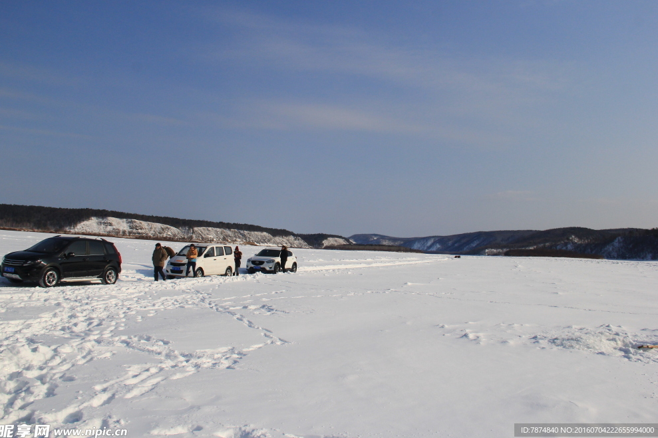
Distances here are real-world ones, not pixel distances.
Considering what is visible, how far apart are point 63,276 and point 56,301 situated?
178 inches

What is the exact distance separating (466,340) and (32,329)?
818cm

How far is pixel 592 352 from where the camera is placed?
306 inches

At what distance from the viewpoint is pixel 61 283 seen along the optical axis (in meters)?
16.3

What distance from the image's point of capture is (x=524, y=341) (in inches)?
335

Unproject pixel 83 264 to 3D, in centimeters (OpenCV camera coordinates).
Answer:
(-906, 167, 1627)

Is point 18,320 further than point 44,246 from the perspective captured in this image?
No

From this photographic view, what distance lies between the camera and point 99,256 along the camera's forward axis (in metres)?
17.0

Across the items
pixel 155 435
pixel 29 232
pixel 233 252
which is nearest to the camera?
pixel 155 435

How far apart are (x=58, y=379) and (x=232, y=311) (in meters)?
5.65

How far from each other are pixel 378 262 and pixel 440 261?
11.8 metres

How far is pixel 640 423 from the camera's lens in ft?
16.4

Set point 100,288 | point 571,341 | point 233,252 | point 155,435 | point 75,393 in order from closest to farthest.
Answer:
1. point 155,435
2. point 75,393
3. point 571,341
4. point 100,288
5. point 233,252

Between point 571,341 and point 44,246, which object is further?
point 44,246

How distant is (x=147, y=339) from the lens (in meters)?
8.00

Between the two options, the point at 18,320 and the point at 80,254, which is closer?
the point at 18,320

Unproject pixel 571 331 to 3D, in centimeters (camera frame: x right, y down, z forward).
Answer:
(505, 236, 924)

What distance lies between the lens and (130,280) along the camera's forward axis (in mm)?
19063

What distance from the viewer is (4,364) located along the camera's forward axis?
610 centimetres

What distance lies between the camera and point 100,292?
1373 cm

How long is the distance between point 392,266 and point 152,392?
31424mm

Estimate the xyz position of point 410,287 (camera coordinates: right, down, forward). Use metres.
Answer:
(3.36, 2.82, 18.15)

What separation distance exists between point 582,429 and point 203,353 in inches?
212
